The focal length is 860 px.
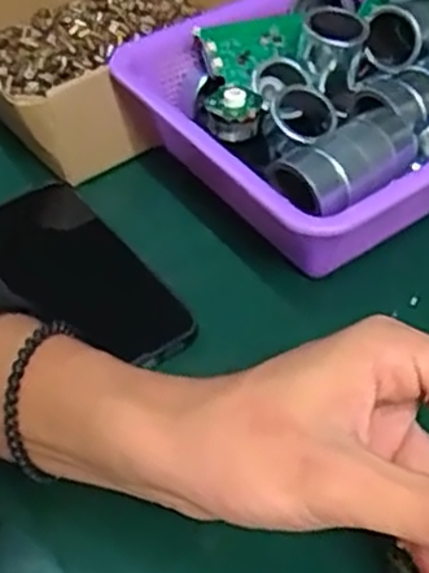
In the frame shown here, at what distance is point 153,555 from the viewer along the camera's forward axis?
36.9cm

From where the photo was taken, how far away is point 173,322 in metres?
0.45

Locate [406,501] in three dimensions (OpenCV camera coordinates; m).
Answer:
(0.060, 0.067, 0.276)

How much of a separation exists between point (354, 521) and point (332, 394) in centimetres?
4.1

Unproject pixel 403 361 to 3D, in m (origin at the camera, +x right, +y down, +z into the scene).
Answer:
(0.065, 0.026, 0.300)

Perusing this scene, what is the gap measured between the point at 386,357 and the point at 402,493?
48 millimetres

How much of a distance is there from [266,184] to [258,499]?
0.585 feet

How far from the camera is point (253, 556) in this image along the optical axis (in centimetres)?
36.2

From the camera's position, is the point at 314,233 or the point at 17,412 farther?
the point at 314,233

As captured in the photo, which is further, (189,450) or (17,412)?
(17,412)

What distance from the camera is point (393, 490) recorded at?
27.7 cm

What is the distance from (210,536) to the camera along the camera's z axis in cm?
37.0

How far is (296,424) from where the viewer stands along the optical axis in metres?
0.29

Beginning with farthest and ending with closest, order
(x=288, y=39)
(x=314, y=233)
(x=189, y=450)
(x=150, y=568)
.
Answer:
(x=288, y=39), (x=314, y=233), (x=150, y=568), (x=189, y=450)

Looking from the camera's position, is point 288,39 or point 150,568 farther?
point 288,39

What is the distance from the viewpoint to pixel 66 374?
0.33m

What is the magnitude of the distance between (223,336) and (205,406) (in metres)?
0.13

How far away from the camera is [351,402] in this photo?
296 millimetres

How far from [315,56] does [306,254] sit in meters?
0.14

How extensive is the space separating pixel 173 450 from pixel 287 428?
41 mm

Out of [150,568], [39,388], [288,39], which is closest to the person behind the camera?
[39,388]

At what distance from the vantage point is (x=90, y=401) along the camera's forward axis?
12.54 inches

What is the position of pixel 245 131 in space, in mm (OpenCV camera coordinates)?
(17, -87, 474)
